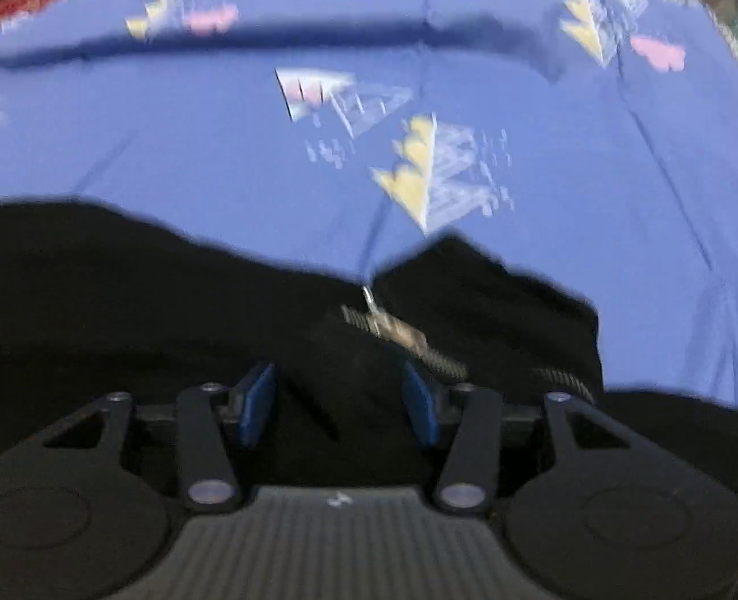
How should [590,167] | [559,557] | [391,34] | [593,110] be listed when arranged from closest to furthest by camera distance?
[559,557]
[590,167]
[593,110]
[391,34]

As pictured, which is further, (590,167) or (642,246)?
(590,167)

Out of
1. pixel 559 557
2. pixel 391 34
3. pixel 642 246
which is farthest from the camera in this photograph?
pixel 391 34

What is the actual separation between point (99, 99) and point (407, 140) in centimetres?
33.5

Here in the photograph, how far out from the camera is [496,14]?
0.394 metres

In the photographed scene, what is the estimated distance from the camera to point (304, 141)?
11.06 inches

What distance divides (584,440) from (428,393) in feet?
0.129

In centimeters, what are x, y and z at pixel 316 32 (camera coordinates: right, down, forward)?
(-5.4, -30.1, 41.3)

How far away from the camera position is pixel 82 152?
0.281 metres

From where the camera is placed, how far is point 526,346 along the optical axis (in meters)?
0.146

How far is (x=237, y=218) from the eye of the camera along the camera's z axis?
22.8 cm

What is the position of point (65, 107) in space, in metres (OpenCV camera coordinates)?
(-0.328, -0.206, 0.345)

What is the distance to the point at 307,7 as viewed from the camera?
0.404 metres

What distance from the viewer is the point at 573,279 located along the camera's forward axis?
207 mm

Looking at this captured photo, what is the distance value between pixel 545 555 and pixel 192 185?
10.43 inches

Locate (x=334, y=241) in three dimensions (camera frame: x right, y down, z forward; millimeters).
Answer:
(-17, -30, 218)

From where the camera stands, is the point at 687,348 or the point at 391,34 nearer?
the point at 687,348

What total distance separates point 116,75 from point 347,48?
0.912 feet

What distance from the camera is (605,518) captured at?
49 mm

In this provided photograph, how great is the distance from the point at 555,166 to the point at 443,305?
183mm

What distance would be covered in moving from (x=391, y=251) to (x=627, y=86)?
383 millimetres

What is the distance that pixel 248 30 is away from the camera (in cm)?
41.7

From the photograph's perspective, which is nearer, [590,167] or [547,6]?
[590,167]
